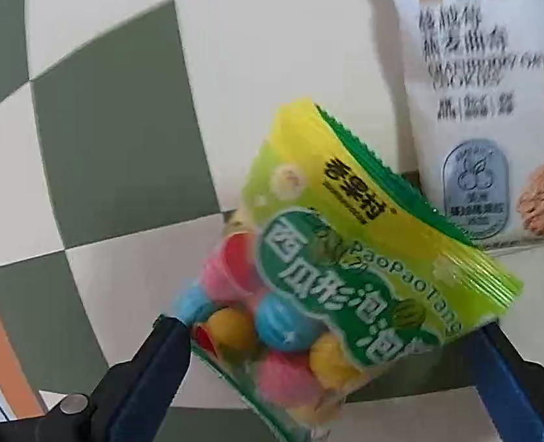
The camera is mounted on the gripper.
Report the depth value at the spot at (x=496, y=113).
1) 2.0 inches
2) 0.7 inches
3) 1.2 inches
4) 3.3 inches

4

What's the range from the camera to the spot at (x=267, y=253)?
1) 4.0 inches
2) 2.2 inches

1

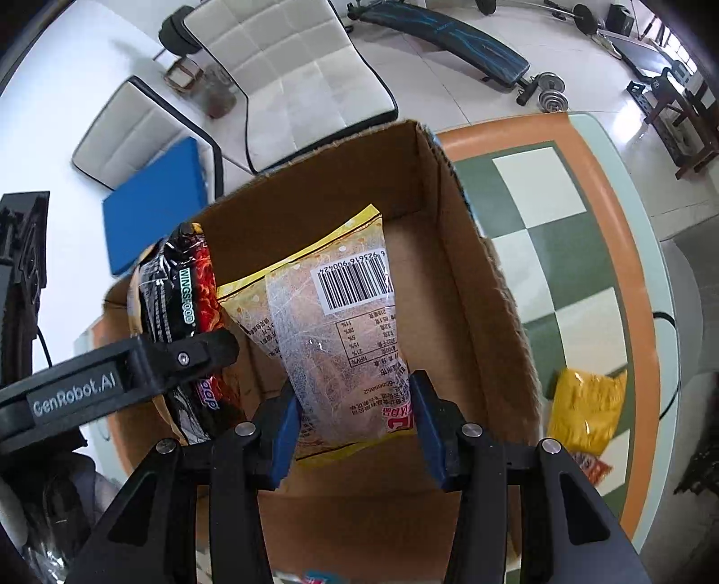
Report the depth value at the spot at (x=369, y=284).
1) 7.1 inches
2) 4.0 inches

2

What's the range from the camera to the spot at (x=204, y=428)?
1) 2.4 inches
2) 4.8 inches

2

